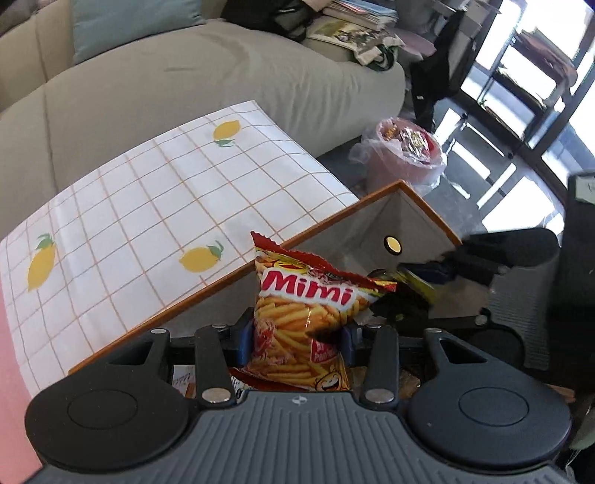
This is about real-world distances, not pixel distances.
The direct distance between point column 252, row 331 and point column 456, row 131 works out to 212.8 centimetres.
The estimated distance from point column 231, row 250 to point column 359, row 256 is 14.6 centimetres.
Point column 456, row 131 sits 165.7 centimetres from the camera.
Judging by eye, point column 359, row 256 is 31.9 centimetres from the camera.
